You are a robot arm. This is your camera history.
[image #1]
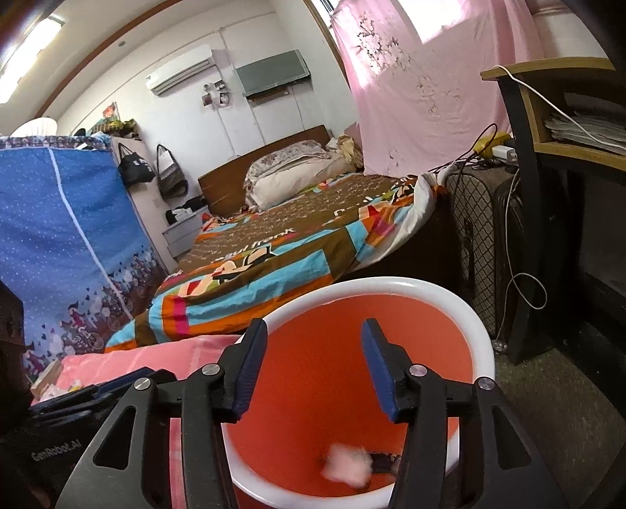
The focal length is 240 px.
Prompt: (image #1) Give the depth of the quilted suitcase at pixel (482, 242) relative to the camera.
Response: 0.469 metres.

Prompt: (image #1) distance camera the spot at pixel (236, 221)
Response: 1.897 metres.

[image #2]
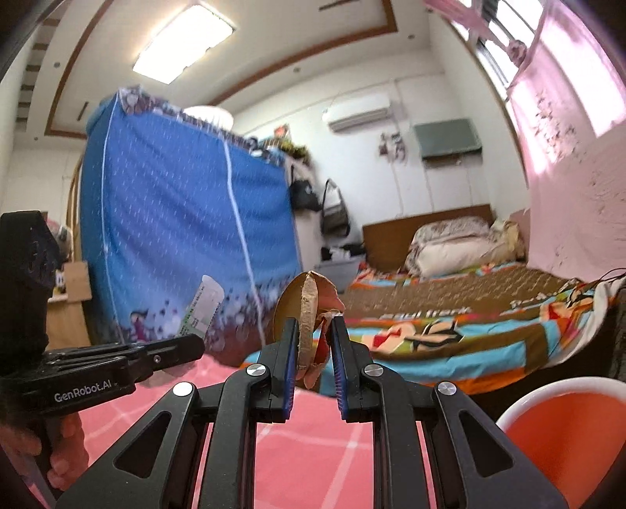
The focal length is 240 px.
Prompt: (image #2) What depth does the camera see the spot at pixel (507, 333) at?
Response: 0.426 metres.

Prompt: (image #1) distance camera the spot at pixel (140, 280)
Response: 1.324 metres.

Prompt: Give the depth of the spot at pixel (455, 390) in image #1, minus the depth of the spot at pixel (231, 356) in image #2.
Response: -1.023 metres.

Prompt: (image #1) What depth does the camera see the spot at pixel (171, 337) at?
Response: 0.541 metres.

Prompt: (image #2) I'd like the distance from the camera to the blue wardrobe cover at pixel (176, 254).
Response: 0.916 metres.

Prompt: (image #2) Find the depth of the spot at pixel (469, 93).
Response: 1.558 metres.

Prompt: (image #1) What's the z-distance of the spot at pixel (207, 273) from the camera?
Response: 0.851 metres.

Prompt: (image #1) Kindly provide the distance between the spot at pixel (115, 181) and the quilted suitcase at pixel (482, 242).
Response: 2.178 metres.

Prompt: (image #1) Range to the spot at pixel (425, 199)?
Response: 0.537 metres.

